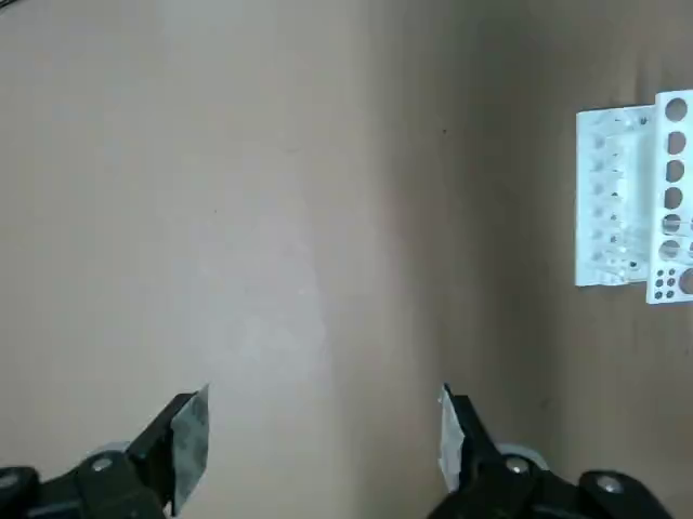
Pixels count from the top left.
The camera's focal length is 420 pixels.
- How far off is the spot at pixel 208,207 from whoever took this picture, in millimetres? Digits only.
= 529
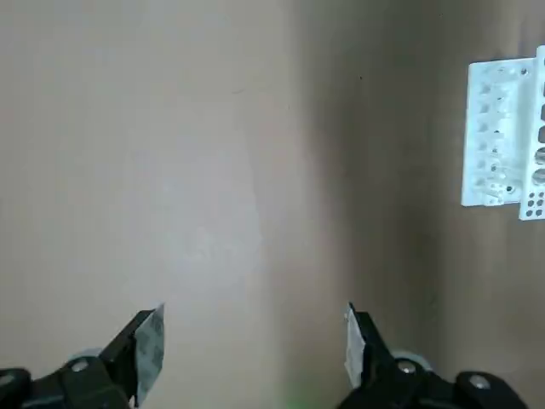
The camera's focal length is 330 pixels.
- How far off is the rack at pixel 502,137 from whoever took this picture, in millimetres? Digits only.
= 503
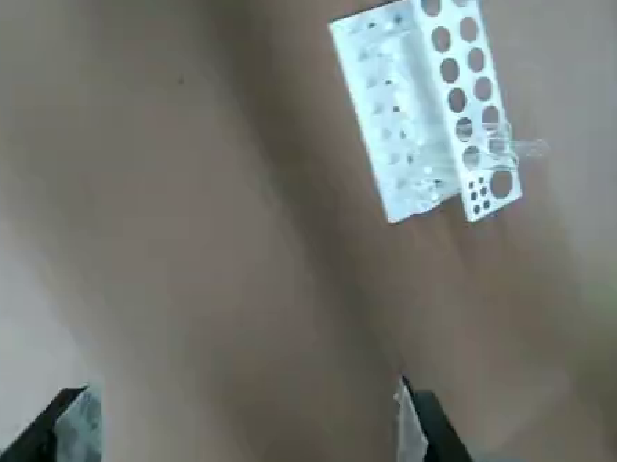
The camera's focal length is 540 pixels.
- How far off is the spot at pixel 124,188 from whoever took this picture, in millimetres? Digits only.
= 468
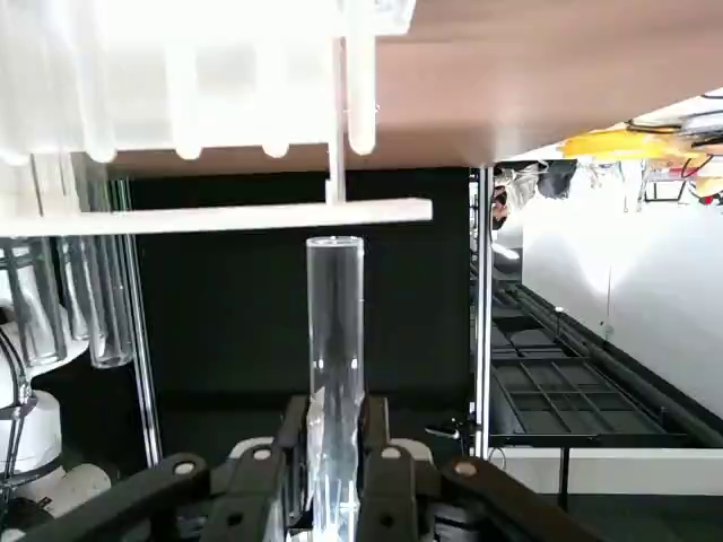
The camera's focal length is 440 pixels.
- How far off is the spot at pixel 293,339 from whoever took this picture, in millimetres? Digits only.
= 1460
